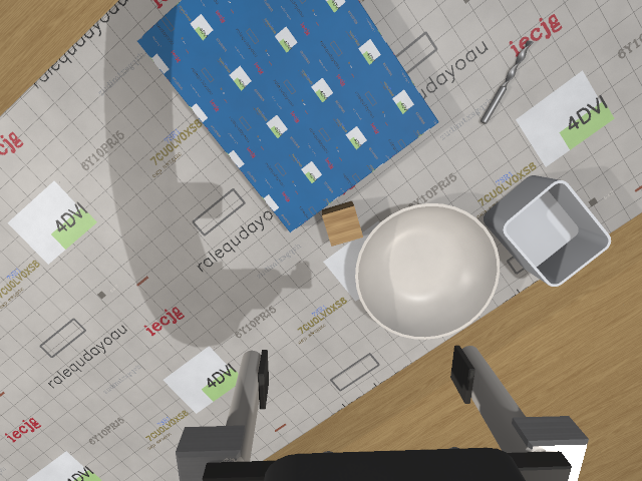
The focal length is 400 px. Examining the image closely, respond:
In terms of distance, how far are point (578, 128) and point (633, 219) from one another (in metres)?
1.055

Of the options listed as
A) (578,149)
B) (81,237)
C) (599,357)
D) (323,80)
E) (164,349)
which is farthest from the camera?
(599,357)

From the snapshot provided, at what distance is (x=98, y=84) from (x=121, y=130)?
0.049 meters

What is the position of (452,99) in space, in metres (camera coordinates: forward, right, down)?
(0.408, 0.135, -0.144)

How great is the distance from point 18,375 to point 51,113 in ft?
1.065

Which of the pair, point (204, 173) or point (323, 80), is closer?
point (323, 80)

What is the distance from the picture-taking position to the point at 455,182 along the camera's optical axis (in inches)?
16.90

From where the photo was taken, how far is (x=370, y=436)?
142.1 cm

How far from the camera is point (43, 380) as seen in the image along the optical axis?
496 mm

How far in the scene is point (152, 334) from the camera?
18.85 inches

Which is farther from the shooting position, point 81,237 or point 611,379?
point 611,379

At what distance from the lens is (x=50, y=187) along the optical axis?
435mm

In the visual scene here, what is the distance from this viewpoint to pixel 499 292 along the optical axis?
460 mm

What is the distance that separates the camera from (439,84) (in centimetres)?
40.4

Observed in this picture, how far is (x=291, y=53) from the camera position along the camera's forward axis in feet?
1.221

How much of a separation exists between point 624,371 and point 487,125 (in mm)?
1380

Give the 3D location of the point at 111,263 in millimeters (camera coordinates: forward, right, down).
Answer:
(457, -240, 26)
